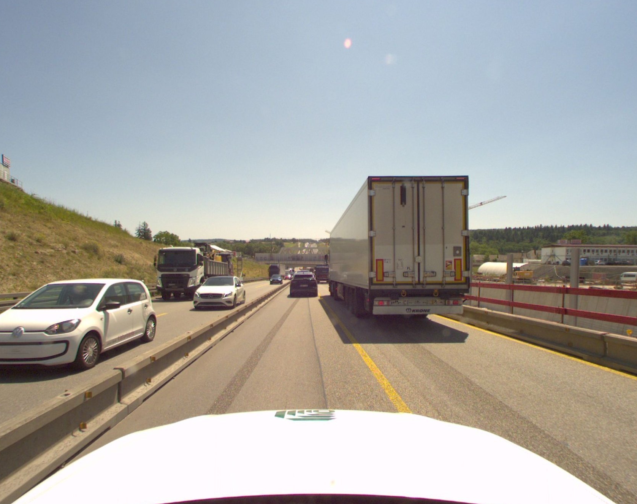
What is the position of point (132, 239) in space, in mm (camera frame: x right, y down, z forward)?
(-23676, -1595, 45925)

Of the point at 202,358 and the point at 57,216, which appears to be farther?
the point at 57,216

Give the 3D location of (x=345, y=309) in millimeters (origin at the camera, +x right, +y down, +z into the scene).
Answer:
(1095, 2347, 15299)

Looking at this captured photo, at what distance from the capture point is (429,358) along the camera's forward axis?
654 centimetres

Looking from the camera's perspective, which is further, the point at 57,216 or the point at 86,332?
the point at 57,216

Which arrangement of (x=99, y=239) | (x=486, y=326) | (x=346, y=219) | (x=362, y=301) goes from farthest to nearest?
1. (x=99, y=239)
2. (x=346, y=219)
3. (x=362, y=301)
4. (x=486, y=326)

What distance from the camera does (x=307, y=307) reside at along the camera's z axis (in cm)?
1620

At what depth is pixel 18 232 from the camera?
2288 centimetres

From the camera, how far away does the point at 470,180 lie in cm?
942

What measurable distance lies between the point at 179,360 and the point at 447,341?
5.54m

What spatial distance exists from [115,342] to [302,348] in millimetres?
3500

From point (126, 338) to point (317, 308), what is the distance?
961 centimetres

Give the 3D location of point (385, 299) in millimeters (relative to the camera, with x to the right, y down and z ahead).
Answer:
(1688, 1206, 9435)

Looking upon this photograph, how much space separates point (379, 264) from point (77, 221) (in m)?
37.3

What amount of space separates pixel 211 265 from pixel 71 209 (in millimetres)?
23224

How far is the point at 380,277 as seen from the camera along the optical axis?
9202 millimetres

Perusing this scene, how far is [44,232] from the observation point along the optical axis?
27290 millimetres

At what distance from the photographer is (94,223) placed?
130 ft

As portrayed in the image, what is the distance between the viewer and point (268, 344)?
7743 mm

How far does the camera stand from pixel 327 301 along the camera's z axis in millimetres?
18943

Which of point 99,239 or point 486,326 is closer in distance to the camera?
point 486,326

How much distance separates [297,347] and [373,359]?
1654 mm

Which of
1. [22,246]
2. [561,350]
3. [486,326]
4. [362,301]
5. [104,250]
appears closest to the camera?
[561,350]
